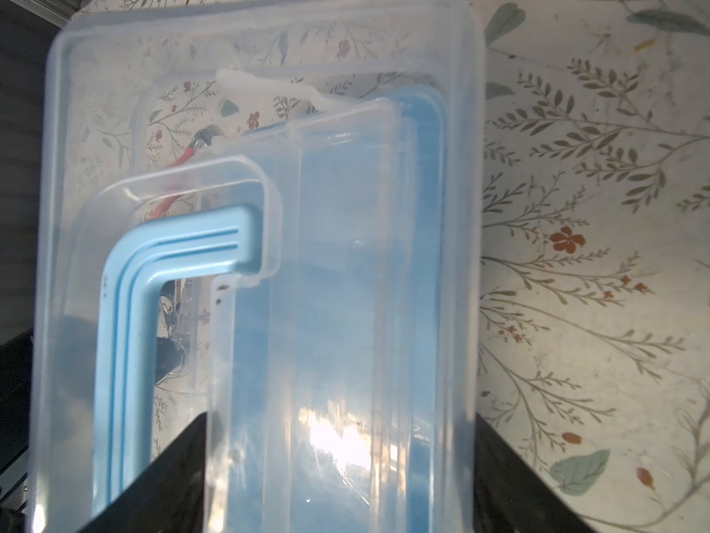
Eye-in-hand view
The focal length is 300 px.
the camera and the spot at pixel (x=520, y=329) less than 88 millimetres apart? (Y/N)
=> N
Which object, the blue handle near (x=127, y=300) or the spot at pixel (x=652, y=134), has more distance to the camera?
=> spot at pixel (x=652, y=134)
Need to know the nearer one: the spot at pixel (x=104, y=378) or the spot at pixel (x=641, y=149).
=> spot at pixel (x=104, y=378)
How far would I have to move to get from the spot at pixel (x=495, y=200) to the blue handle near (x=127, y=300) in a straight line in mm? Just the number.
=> 194
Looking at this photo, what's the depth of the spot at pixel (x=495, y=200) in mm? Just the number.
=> 192
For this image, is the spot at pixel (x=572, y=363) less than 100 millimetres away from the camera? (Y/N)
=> N
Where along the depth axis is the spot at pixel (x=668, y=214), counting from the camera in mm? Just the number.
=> 157
